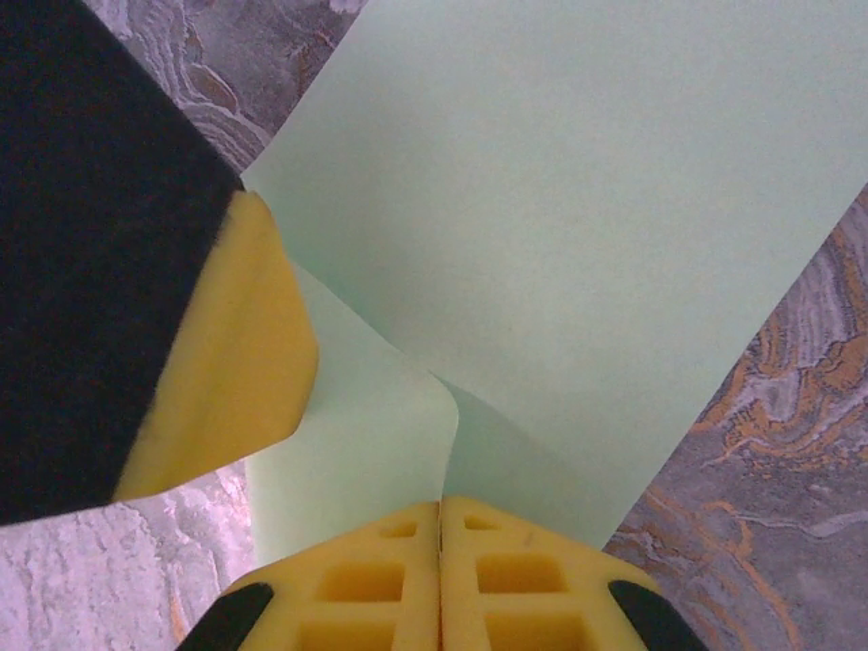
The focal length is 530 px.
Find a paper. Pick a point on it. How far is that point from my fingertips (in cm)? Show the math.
Where the fingertips would meet: at (441, 526), depth ≈ 9.3 cm
Paper: at (597, 216), depth ≈ 9.7 cm
Forward = object depth − fingertip depth = 9.7 − 9.3 = 0.4 cm
Right of the fingertips ≈ 2.9 cm
Down from the fingertips ≈ -5.6 cm
Straight-line distance = √(forward² + right² + down²) = √(0.4² + 2.9² + (-5.6)²) = 6.3 cm
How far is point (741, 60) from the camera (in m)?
0.10
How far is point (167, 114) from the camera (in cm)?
5.4
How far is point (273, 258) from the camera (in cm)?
6.5
